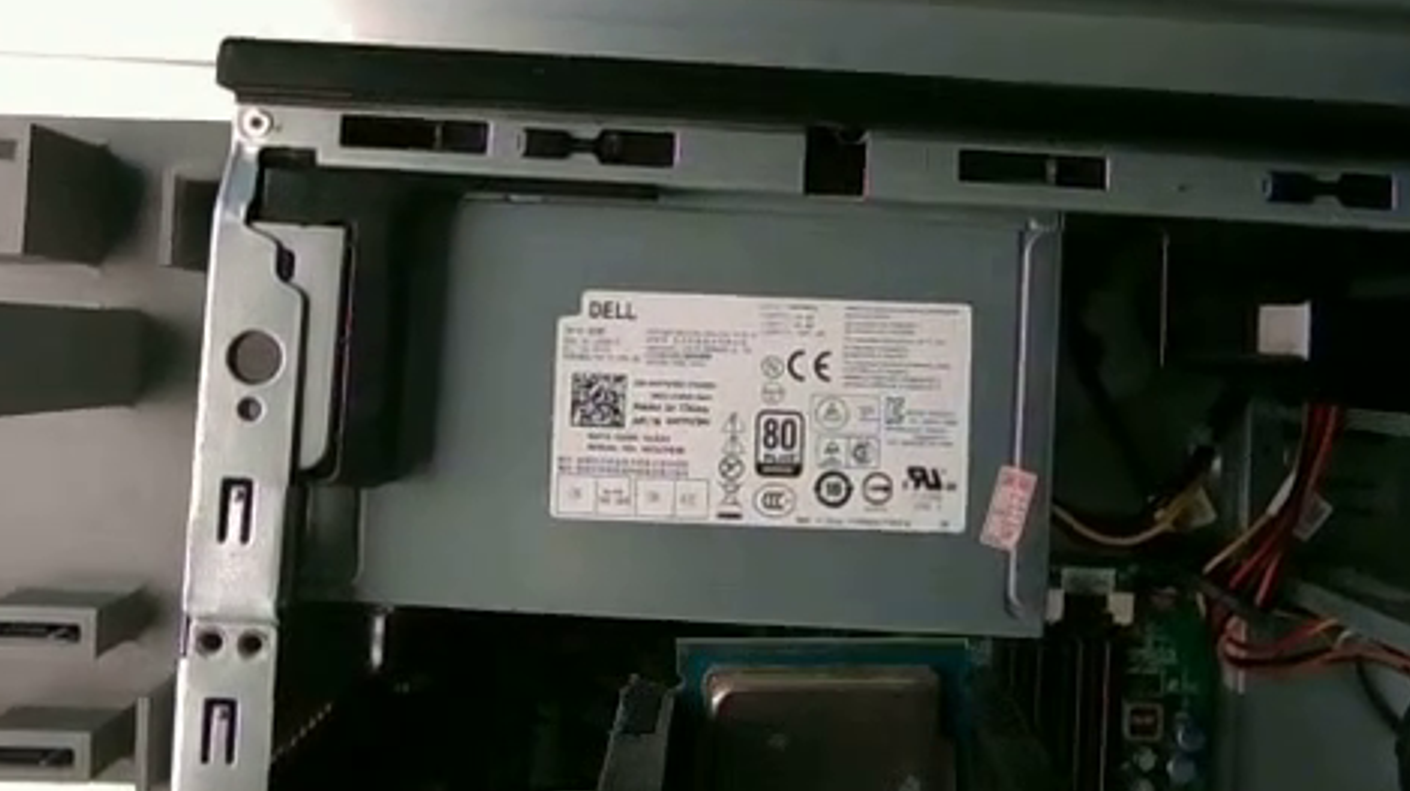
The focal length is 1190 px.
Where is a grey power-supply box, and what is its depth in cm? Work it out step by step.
Pixel: (738, 416)
Endpoints: (437, 397), (1049, 428)
Size in pixels = √((1049 − 437)² + (428 − 397)²) = 613 px
Actual size ≈ 11.4 cm
Distance from the camera = focal length × actual size ÷ size in pixels = 1190 × 11.4 ÷ 613 = 22.1 cm
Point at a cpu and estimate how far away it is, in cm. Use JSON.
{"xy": [819, 783], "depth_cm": 15.1}
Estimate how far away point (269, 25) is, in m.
0.386
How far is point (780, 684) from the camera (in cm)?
15.1
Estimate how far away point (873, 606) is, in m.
0.221
